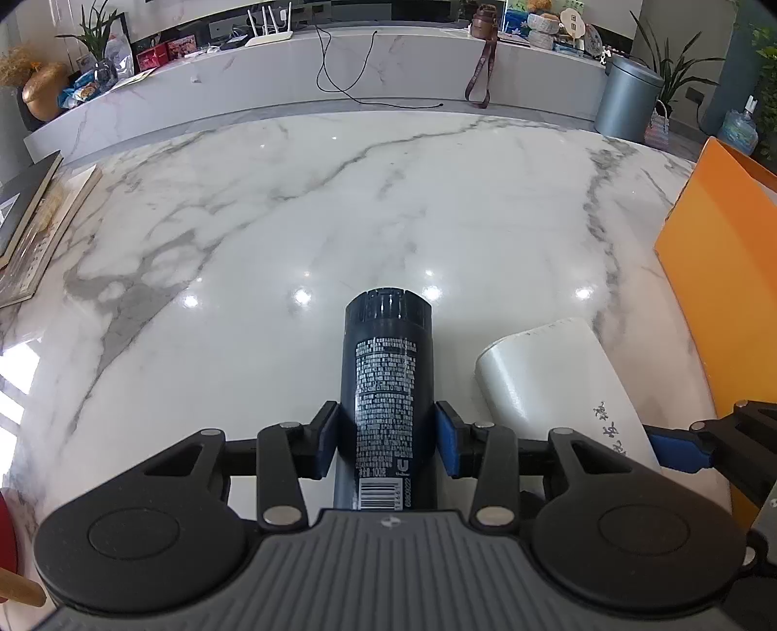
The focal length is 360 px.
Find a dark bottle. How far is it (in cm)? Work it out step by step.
Position in the image: (385, 383)
Edges: (340, 400), (433, 398)
Size in pixels = sqrt((433 - 340)^2 + (400 - 398)^2) = 93 px
Real size ≈ 3.5 cm
Distance from the camera = focal length * real size / size in pixels = 360 * 3.5 / 93 = 13.5 cm
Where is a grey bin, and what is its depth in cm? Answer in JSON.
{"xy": [626, 97], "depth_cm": 104.4}
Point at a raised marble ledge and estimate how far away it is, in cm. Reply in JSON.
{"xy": [388, 63], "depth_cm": 118.0}
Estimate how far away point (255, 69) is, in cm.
114.5
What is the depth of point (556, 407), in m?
0.134
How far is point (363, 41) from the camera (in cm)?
109.1
